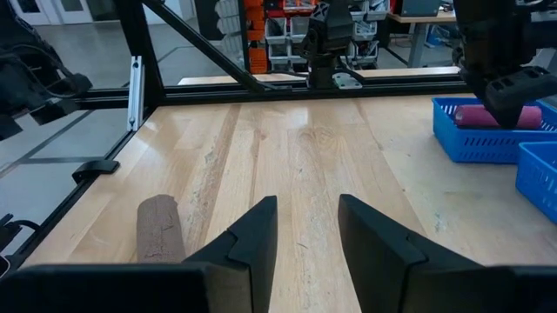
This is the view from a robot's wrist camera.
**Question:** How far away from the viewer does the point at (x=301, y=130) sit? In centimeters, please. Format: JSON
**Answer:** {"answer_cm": 49.4}

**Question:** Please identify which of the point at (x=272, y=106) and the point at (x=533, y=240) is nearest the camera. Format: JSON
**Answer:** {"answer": "point at (x=533, y=240)"}

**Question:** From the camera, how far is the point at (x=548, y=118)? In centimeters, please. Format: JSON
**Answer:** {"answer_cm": 40.7}

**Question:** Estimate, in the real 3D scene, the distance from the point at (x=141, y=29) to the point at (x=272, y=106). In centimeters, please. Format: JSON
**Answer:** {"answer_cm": 29.1}

